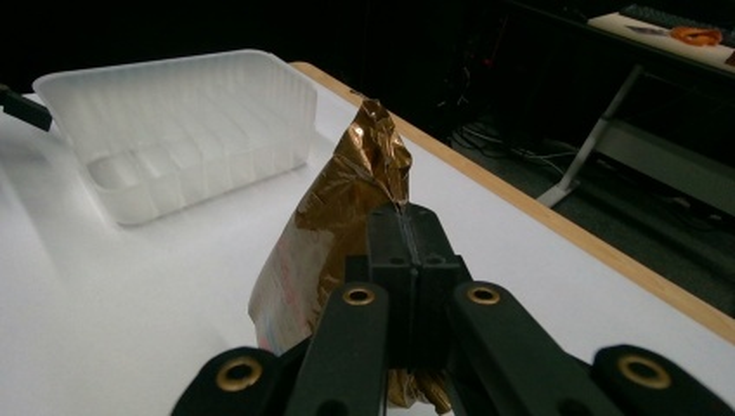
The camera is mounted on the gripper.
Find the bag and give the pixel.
x=347, y=217
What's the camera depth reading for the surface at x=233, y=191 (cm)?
40.4
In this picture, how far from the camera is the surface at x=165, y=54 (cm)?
129.2
